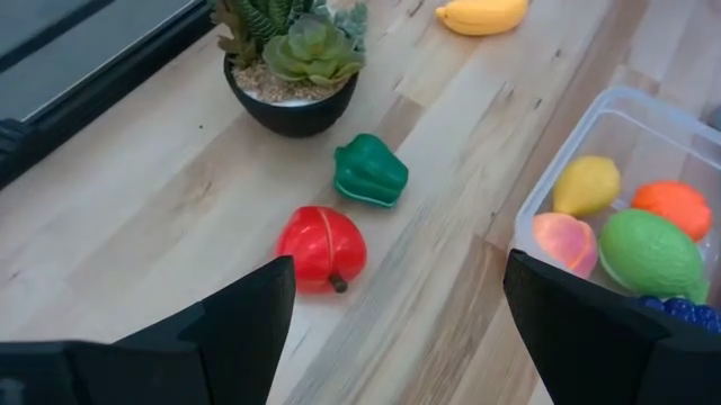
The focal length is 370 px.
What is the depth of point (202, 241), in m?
0.270
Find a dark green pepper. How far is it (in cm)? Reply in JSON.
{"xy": [370, 170], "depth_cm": 26.0}
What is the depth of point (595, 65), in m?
0.374
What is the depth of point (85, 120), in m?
0.301
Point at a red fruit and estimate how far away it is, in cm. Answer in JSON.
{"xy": [323, 244], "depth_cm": 22.3}
